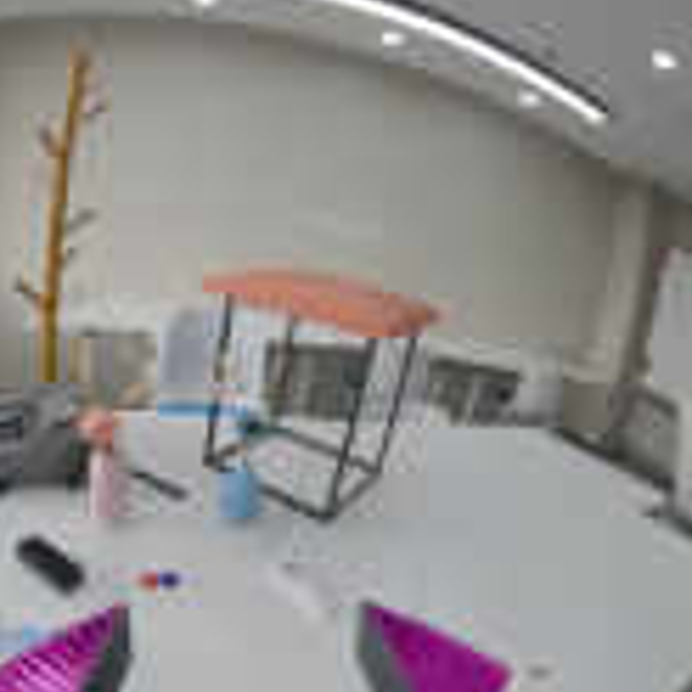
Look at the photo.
[INFO] wooden coat stand pixel: (70, 149)
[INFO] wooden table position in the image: Not in the image.
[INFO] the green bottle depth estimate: Not in frame.
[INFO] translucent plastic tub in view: N.
[INFO] distance from camera to the pink bottle: 2.6ft.
[INFO] the surface at (548, 306) vs the white table at (464, 559) nearer: The white table at (464, 559).
